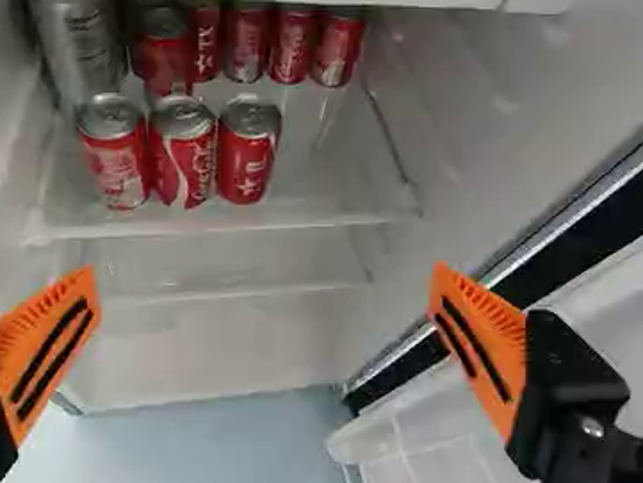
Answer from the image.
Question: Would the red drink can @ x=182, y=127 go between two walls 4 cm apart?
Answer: no

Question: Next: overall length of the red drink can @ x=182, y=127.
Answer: about 10.7 cm

